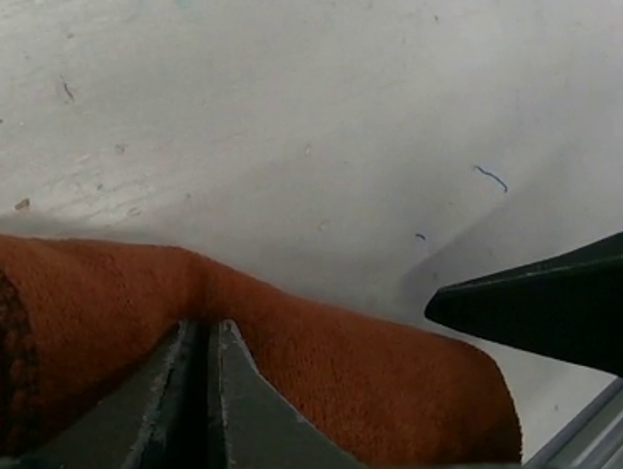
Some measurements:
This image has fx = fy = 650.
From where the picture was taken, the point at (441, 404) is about 17.2cm away.
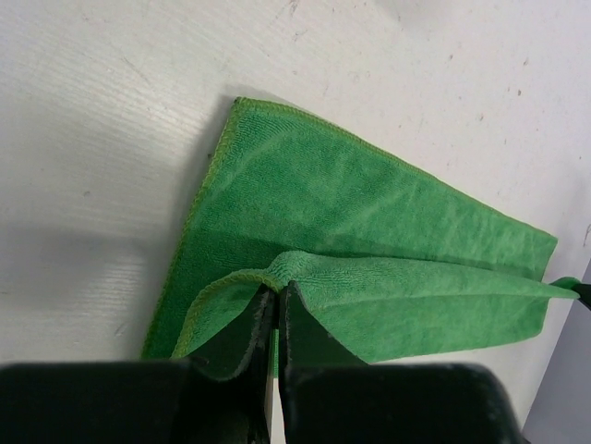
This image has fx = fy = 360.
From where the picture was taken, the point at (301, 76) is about 19.1cm away.
